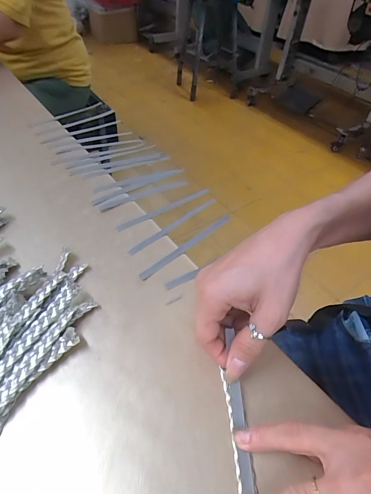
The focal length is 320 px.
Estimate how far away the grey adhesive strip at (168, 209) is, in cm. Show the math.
Edge pixels: (117, 229), (209, 190)
Physical span ≈ 12.2 cm
Apparent span = √((209 − 117)² + (229 − 190)²) = 100 px
Distance = focal length × physical span / apparent span = 320 × 12.2 / 100 = 39.0 cm
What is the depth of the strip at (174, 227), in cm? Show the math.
Edge pixels: (129, 253), (214, 200)
Physical span ≈ 11.8 cm
Apparent span = √((214 − 129)² + (253 − 200)²) = 100 px
Distance = focal length × physical span / apparent span = 320 × 11.8 / 100 = 37.8 cm
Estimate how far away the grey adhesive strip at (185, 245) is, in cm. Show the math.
Edge pixels: (140, 278), (229, 216)
Physical span ≈ 11.9 cm
Apparent span = √((229 − 140)² + (278 − 216)²) = 108 px
Distance = focal length × physical span / apparent span = 320 × 11.9 / 108 = 35.3 cm
